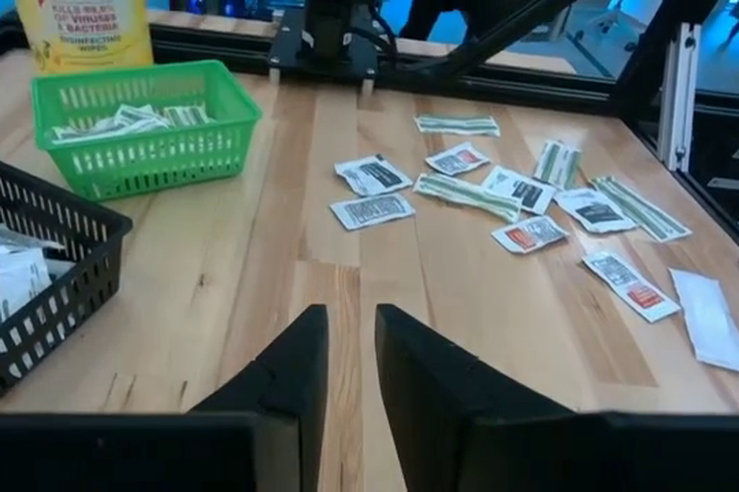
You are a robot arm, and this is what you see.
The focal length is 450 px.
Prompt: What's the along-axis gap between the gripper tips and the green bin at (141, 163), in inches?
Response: 8.9 inches

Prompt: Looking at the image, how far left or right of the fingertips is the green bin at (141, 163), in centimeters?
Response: Left: 13.6 centimeters

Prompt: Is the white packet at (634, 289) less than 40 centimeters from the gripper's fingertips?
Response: Yes

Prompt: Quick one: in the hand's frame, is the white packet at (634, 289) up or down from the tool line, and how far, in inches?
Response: Down: 3.1 inches

